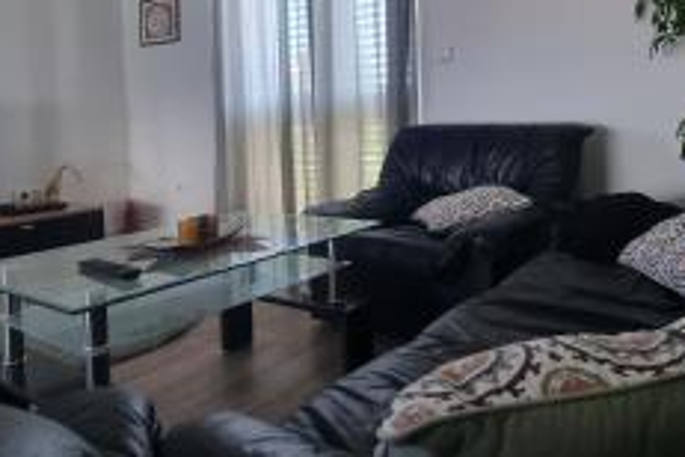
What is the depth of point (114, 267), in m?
2.174
